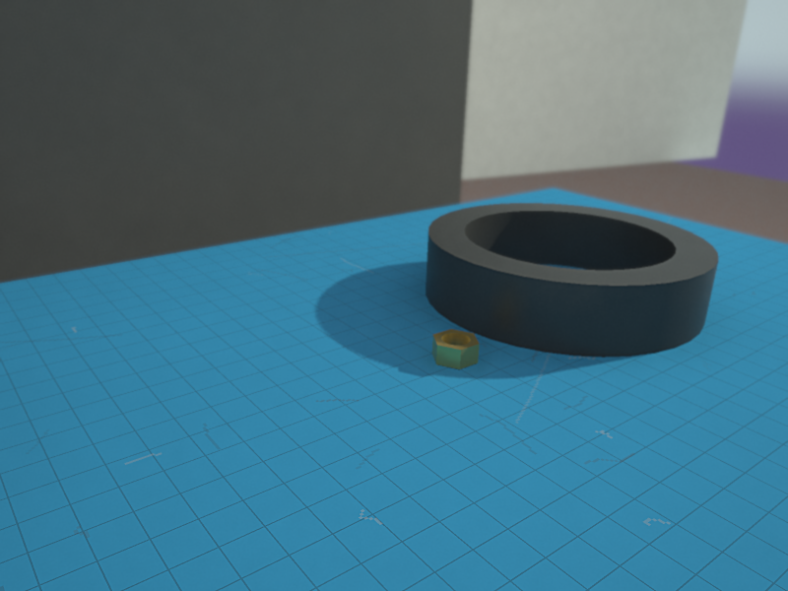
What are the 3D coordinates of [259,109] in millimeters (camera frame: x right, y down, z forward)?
(-81, -112, 401)

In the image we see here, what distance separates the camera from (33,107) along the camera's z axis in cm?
32.8

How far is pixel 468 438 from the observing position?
0.537 feet

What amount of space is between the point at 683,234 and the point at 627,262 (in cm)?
2.6

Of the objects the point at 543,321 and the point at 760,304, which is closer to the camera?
the point at 543,321

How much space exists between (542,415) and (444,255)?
7.2cm

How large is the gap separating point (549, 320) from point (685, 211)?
3.621 meters

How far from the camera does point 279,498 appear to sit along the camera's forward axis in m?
0.141

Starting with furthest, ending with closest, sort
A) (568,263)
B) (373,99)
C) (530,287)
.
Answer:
(373,99)
(568,263)
(530,287)

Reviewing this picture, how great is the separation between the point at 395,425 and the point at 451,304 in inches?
2.71

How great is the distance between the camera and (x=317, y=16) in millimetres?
406

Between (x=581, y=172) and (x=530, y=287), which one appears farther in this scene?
(x=581, y=172)

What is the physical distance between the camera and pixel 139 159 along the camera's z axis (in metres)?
0.367

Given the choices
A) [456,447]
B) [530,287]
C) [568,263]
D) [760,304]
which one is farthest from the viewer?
[568,263]

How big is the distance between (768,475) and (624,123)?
15.838 ft

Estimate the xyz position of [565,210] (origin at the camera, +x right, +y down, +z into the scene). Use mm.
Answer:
(73, -36, 283)

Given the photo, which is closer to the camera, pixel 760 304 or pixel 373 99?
pixel 760 304

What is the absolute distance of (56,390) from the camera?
0.180 metres

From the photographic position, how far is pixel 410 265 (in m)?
0.284

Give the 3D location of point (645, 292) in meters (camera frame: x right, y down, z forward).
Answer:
(0.076, -0.001, 0.201)

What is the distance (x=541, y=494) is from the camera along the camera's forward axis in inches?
5.68

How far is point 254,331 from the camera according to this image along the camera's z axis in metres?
0.218
